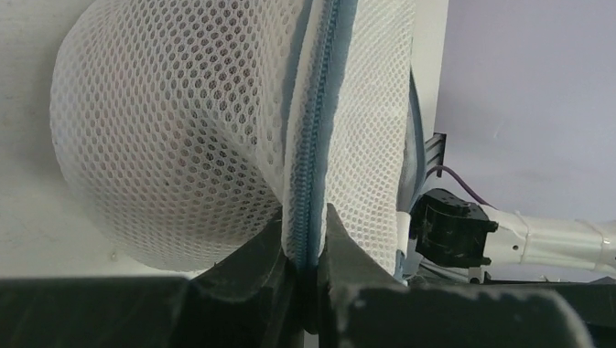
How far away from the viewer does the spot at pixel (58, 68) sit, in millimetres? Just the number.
169

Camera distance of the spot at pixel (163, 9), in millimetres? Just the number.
147

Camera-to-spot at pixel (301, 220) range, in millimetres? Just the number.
99

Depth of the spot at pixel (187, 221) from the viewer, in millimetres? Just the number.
156

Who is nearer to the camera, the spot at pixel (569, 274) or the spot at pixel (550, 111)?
spot at pixel (569, 274)

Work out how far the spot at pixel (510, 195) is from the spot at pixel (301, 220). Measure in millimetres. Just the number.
756

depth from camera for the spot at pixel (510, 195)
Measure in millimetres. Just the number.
745

